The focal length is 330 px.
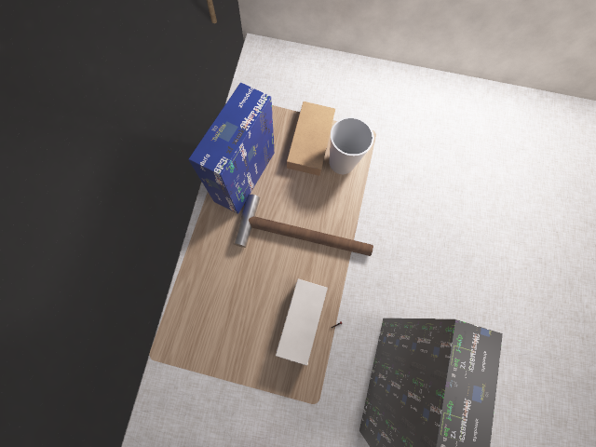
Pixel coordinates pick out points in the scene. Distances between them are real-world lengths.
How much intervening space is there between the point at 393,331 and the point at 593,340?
0.442 metres

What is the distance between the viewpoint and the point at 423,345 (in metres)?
0.442

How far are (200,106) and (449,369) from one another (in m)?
1.562

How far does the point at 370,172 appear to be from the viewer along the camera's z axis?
742mm

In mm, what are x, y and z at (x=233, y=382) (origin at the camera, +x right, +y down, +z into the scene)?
(-121, 297, 611)

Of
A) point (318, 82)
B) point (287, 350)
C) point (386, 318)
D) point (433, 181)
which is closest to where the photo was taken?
point (287, 350)

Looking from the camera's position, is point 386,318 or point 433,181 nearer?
point 386,318

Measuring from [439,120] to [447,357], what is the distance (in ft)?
1.975

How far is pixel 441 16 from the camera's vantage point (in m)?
0.692

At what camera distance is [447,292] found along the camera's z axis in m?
0.674

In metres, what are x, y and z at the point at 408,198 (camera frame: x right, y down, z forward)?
(0.246, -0.055, 0.728)

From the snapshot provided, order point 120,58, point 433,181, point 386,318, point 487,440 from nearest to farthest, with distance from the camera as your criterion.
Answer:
point 487,440, point 386,318, point 433,181, point 120,58

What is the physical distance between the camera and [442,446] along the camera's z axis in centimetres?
34.3

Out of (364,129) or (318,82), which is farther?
(318,82)

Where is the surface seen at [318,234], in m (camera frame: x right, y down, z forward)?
(0.043, 0.022, 0.671)

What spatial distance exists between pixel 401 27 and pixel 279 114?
334mm

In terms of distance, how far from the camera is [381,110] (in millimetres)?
789

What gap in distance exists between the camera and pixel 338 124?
25.60 inches

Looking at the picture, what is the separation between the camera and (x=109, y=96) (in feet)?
5.187

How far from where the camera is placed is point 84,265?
4.450 feet

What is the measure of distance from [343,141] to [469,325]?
0.460 meters

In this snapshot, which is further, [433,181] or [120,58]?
[120,58]

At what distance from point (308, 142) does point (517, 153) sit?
49.8cm
